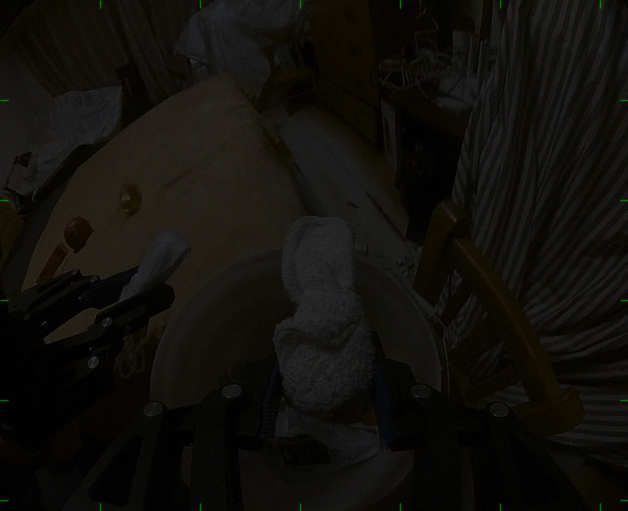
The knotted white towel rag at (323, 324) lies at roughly 9.5 centimetres from the camera.
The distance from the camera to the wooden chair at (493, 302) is 21.8 centimetres.
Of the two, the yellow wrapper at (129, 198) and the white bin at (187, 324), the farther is the yellow wrapper.
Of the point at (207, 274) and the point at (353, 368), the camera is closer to the point at (353, 368).
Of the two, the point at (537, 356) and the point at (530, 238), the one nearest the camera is the point at (537, 356).
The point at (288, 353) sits 9.6 centimetres from the camera.
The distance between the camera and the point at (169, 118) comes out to 84.8 centimetres.
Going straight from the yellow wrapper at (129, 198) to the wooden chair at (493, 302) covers 63.3 centimetres.
